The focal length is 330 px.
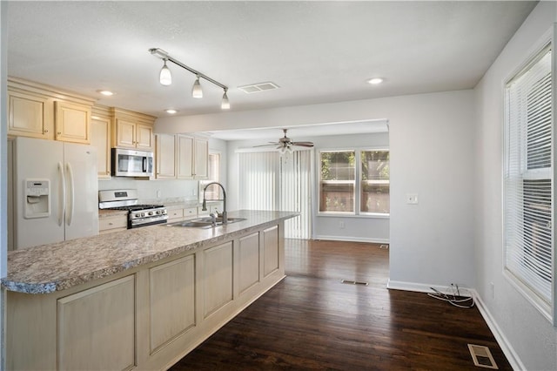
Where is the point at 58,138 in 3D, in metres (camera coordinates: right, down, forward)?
(-2.57, -0.55, 3.83)

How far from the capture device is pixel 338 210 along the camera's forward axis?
7414 millimetres

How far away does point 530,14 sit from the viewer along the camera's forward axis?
2.05 m

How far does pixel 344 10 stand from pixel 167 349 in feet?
8.31

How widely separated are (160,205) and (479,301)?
453 cm

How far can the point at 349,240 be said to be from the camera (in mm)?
7199

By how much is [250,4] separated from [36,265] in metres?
1.84

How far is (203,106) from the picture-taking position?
465cm

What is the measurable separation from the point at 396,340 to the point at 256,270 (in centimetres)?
160

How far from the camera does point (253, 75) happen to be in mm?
3271

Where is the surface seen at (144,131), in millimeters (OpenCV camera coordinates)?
(-2143, -867, 5234)

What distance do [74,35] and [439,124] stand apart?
368cm

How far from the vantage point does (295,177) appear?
7633 millimetres

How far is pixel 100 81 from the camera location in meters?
3.43

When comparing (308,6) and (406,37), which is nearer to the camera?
(308,6)

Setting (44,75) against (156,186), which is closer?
(44,75)

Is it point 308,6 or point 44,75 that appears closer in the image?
point 308,6

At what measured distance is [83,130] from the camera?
4.13m

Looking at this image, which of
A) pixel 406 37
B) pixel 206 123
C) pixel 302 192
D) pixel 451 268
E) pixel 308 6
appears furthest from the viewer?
pixel 302 192

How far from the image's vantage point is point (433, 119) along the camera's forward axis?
3.86 meters

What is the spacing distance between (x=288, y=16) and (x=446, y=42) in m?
1.27

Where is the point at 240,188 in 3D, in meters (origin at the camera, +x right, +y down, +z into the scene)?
(-0.94, 0.08, 8.19)

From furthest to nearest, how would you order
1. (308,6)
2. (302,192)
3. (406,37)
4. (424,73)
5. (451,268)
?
(302,192), (451,268), (424,73), (406,37), (308,6)
